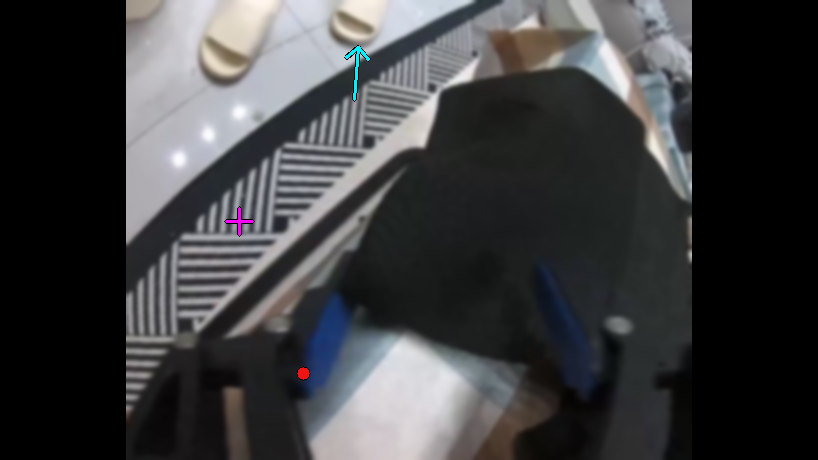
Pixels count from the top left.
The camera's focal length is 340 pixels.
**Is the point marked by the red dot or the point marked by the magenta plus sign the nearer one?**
point marked by the red dot

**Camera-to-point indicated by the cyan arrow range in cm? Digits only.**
72.3

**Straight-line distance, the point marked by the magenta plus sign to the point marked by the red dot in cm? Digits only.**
53.9

